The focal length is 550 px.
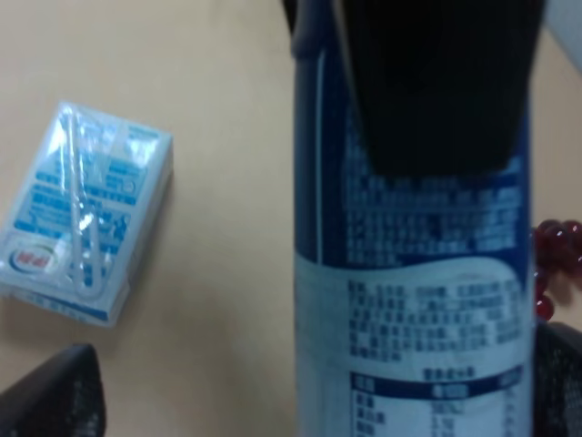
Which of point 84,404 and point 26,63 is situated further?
point 26,63

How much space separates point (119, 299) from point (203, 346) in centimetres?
5.8

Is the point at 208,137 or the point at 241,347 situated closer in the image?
the point at 241,347

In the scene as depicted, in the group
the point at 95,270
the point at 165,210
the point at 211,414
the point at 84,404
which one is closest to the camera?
the point at 84,404

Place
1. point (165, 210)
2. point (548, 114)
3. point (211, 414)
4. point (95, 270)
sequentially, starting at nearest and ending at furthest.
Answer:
point (95, 270), point (211, 414), point (165, 210), point (548, 114)

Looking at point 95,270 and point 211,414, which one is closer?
point 95,270

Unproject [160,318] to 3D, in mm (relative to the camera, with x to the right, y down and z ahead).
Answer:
(-76, 57, 318)

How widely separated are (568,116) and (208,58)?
11.42 inches

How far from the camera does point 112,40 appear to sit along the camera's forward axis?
382mm

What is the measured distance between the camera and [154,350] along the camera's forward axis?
311 mm

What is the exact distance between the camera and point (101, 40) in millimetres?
379

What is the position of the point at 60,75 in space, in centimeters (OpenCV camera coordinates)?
(-15.0, -9.3, 36.2)

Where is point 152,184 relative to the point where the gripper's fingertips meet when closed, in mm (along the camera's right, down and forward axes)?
(-77, -48, 174)

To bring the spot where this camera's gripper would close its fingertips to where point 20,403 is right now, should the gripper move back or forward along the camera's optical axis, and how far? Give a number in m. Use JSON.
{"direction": "back", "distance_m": 0.024}

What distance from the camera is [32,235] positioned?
0.273m

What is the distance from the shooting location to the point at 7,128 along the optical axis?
1.109ft

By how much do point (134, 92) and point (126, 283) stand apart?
0.141 metres

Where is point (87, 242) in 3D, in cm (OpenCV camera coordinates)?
(-10.2, 1.2, 27.7)

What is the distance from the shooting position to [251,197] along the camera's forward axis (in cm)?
36.1

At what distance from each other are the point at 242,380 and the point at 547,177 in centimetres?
27.5

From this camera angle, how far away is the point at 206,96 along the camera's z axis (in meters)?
0.383

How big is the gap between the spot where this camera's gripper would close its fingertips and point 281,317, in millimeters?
218

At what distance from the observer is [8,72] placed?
35.4 cm

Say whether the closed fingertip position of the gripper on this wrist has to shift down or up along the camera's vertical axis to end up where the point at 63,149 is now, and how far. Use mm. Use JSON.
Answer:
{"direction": "up", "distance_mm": 66}

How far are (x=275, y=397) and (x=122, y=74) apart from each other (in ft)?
0.757

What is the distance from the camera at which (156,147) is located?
11.87 inches

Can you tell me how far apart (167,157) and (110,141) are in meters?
0.032
